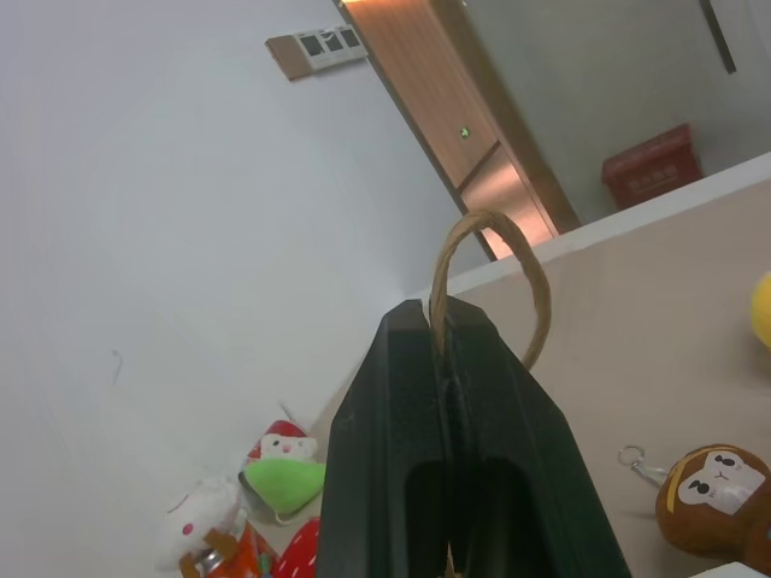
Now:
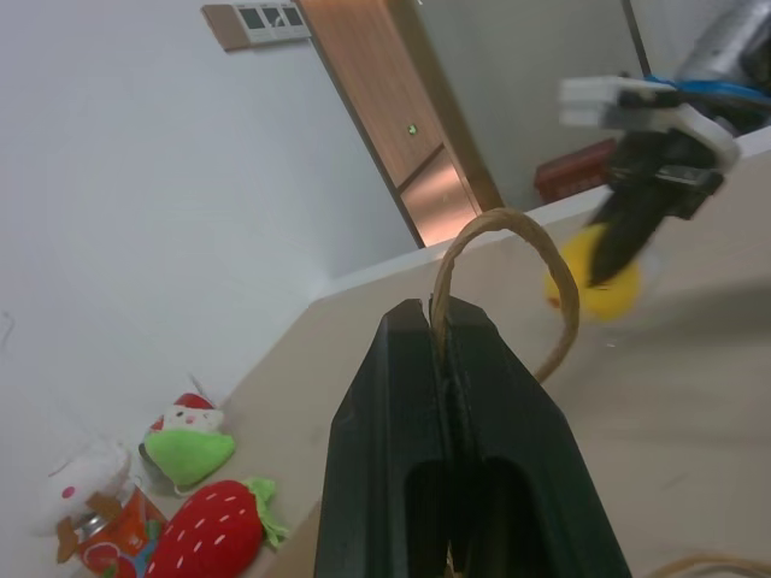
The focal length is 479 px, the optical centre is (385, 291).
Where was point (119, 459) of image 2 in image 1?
[231, 495]
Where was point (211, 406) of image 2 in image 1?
[303, 433]
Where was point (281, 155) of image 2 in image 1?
[348, 177]
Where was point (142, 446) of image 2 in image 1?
[242, 474]
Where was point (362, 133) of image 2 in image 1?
[422, 144]
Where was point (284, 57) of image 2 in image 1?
[344, 78]
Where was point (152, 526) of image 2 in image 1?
[264, 560]
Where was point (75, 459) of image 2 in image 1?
[190, 495]
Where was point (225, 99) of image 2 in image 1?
[292, 127]
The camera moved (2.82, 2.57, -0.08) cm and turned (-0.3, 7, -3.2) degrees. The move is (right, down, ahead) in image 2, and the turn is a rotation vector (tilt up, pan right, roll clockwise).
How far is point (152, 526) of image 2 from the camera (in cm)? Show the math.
Match in image 1: (264, 560)
Lens distortion: small
With the camera's turn undone = (264, 560) rotated by (0.3, -7, 3.2) degrees = (184, 559)
Parallax in y = 559 − 526 = 33 px
Pixels from centre = 559 − 291 = 268 px
Depth = (focal length × move down − pixels from centre × move ahead) / parallax = (479 × 2.57 − 268 × (-0.08)) / 33 = (1231.03 − (-21.44)) / 33 = 1252.47 / 33 = 38.0 cm
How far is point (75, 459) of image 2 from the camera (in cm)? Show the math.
Match in image 1: (190, 495)
Lens distortion: small
With the camera's turn undone = (190, 495) rotated by (0.3, -7, 3.2) degrees = (106, 491)
Parallax in y = 491 − 459 = 32 px
Pixels from centre = 491 − 291 = 200 px
Depth = (focal length × move down − pixels from centre × move ahead) / parallax = (479 × 2.57 − 200 × (-0.08)) / 32 = (1231.03 − (-16)) / 32 = 1247.03 / 32 = 39.0 cm
